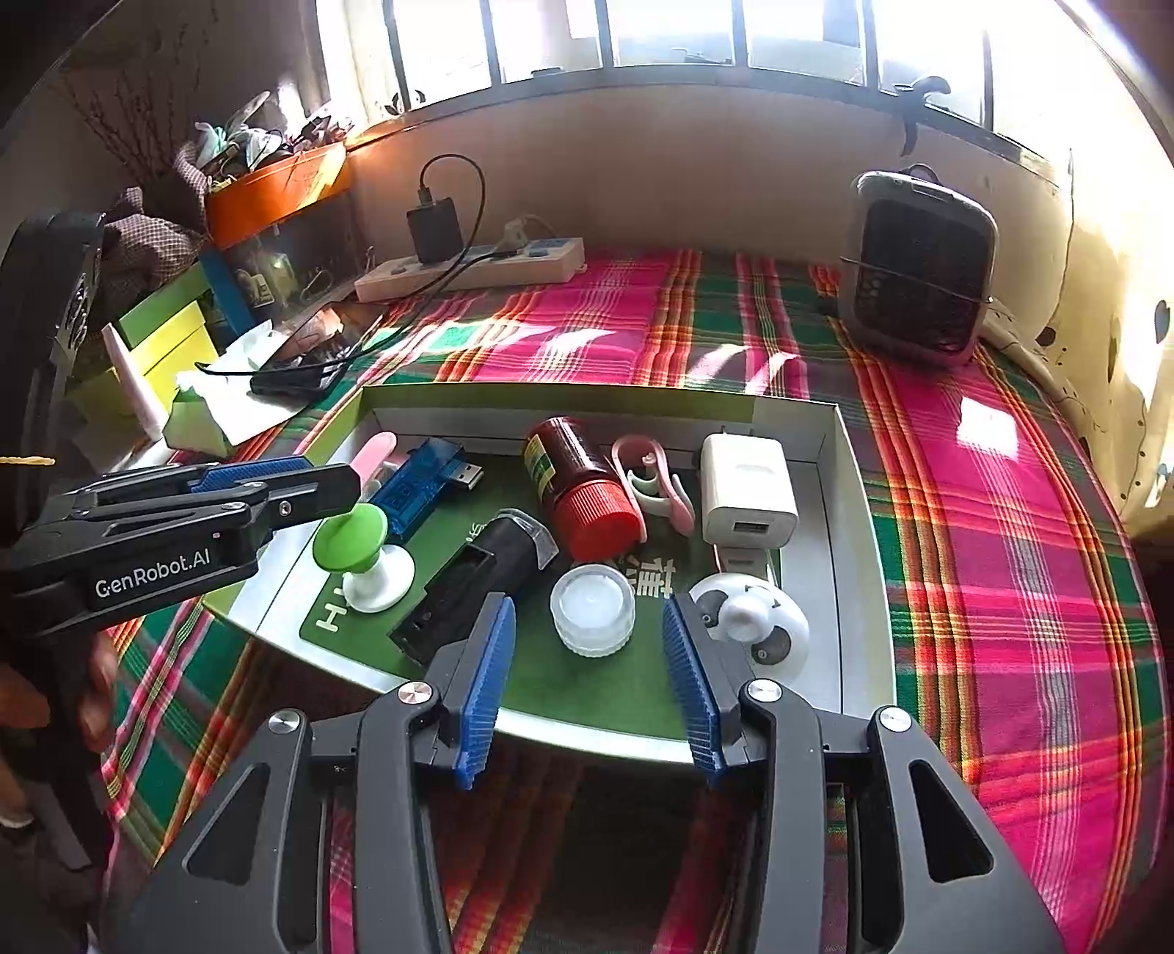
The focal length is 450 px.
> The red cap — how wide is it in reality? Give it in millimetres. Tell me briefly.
Best guess: 27mm.
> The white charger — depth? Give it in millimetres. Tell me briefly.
It's about 147mm away.
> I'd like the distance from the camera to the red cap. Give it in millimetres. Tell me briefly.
Roughly 153mm.
